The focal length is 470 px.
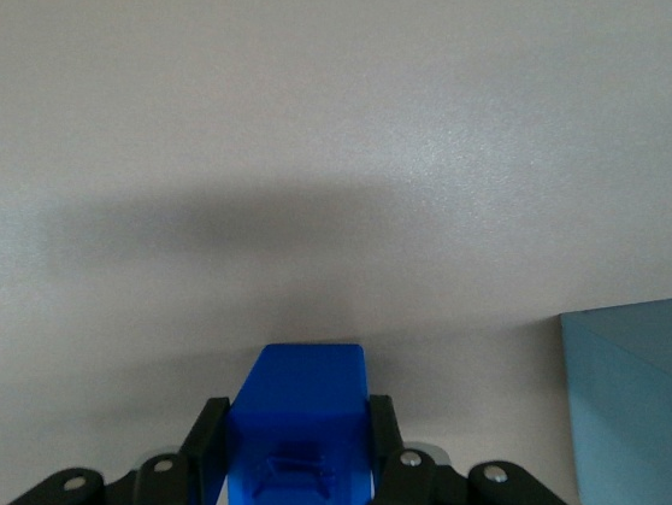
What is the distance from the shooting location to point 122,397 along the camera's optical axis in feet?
0.698

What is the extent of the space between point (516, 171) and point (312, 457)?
141 millimetres

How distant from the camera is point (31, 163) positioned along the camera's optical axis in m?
0.207

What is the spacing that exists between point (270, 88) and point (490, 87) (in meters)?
0.094

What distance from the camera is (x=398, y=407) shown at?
0.682 feet

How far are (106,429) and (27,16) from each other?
0.191m

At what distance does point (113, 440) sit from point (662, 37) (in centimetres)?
29.9

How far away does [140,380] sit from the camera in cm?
21.2

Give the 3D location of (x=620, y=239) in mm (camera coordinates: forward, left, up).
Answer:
(198, -122, 6)

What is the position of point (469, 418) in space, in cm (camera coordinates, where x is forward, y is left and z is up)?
(20.6, -5.9, -7.4)

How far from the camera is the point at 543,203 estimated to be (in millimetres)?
198

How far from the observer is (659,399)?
0.140 metres

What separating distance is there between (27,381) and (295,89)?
183 mm

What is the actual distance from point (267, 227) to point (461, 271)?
0.285 feet

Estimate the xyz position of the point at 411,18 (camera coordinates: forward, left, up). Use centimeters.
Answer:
(19.5, -3.2, 9.9)

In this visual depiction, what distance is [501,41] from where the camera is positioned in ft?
0.638

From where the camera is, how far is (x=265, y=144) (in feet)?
0.662

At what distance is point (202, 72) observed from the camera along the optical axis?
7.90 inches
